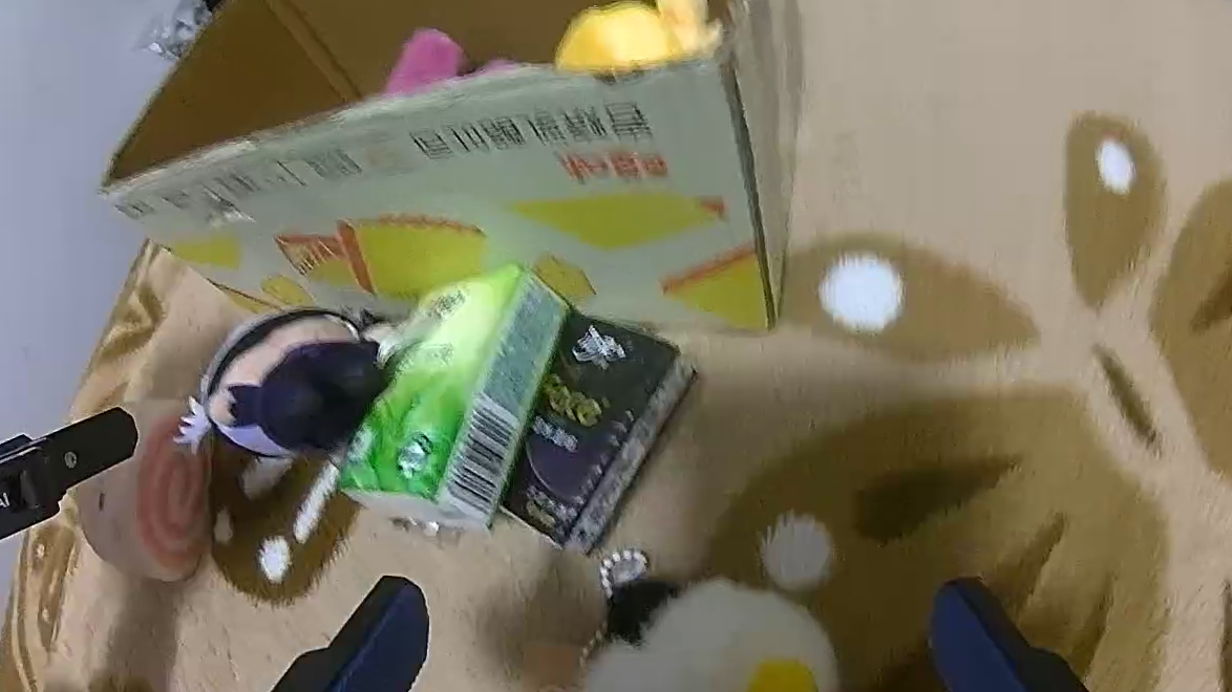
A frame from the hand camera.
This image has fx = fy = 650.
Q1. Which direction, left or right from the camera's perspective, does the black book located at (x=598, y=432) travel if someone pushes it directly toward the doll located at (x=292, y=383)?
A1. left

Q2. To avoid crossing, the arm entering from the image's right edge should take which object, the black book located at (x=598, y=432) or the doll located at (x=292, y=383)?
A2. the black book

